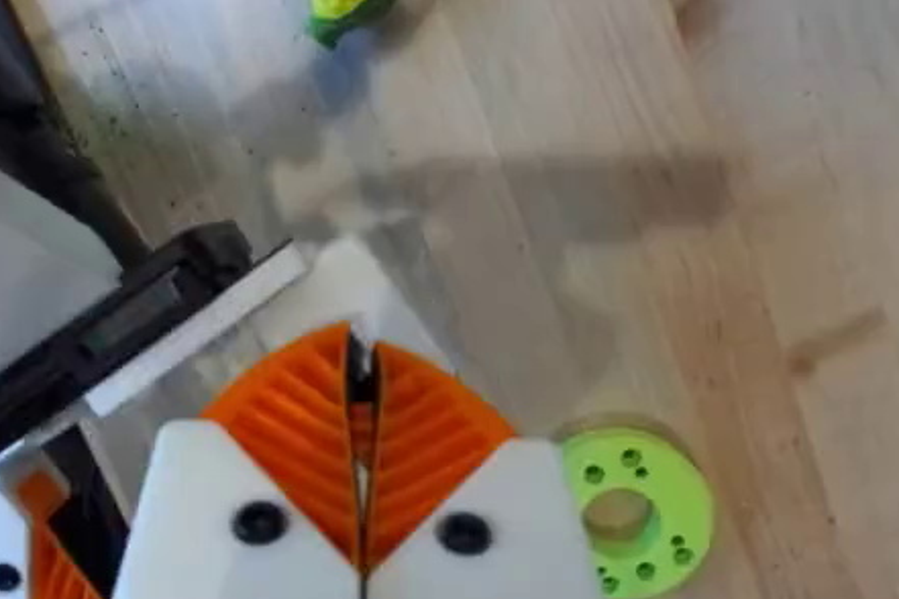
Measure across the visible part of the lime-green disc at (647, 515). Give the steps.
Real size ~ 8.7 cm
Endpoints: (619, 429), (672, 589)
Size in pixels = sqrt((672 - 619)**2 + (589 - 429)**2) = 169 px
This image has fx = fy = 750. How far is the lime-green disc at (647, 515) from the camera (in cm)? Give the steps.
Depth = focal length * real size / size in pixels = 750 * 8.7 / 169 = 38.6 cm
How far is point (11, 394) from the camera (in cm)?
20.3
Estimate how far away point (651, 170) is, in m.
0.351
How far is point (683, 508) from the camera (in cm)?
36.2
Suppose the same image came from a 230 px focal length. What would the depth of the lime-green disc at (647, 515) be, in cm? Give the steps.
Depth = focal length * real size / size in pixels = 230 * 8.7 / 169 = 11.8 cm
